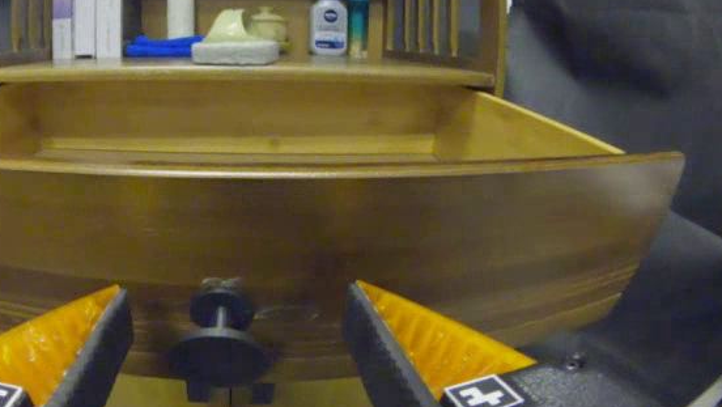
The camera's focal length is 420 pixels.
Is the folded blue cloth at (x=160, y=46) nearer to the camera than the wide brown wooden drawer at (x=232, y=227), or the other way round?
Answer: the wide brown wooden drawer
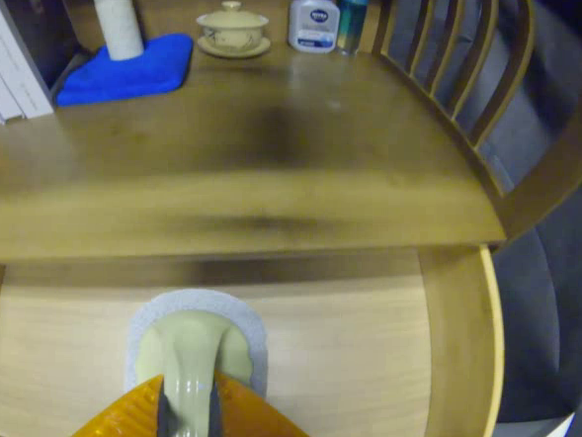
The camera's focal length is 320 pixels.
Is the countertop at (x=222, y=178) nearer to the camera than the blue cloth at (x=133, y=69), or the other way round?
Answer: the countertop
